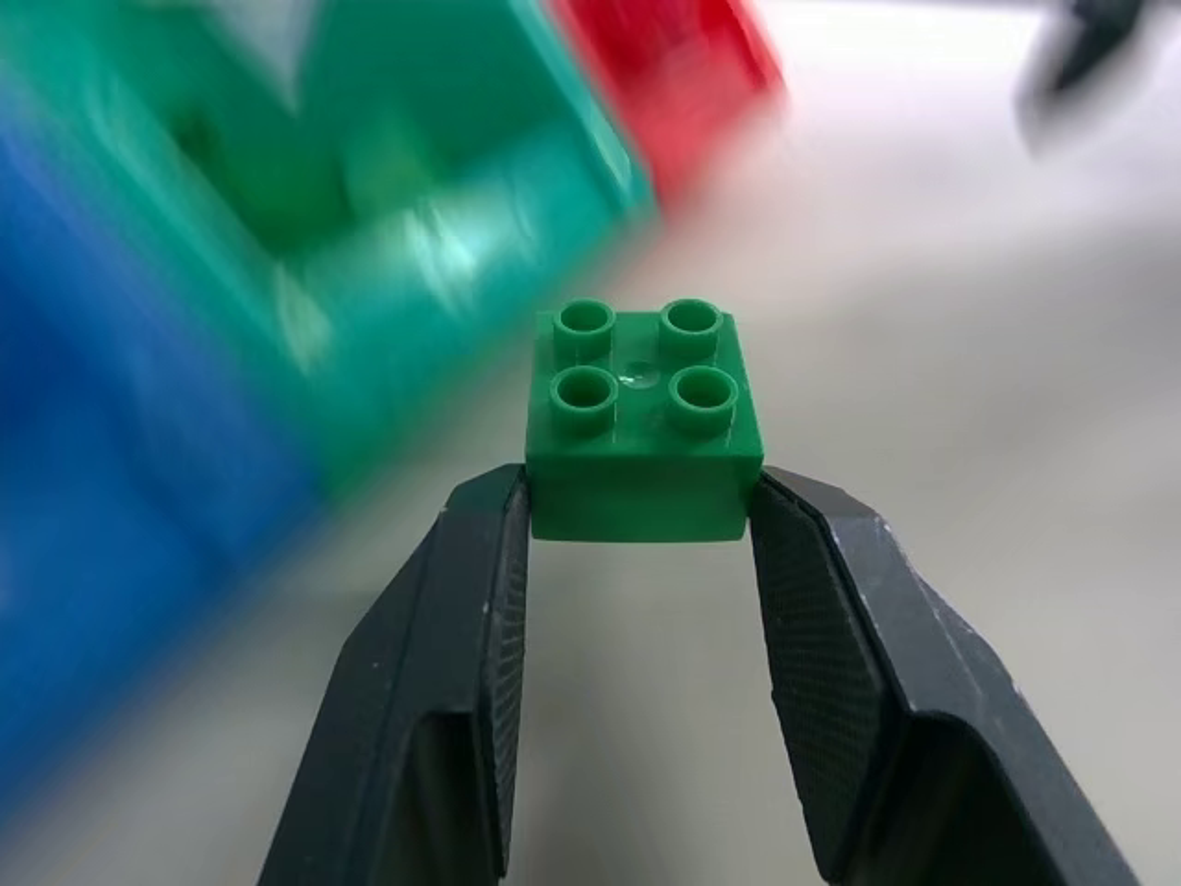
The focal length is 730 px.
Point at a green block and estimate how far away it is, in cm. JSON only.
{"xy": [644, 425], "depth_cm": 10.0}
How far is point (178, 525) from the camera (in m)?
0.092
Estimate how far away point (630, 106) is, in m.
0.190
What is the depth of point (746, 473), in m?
0.097
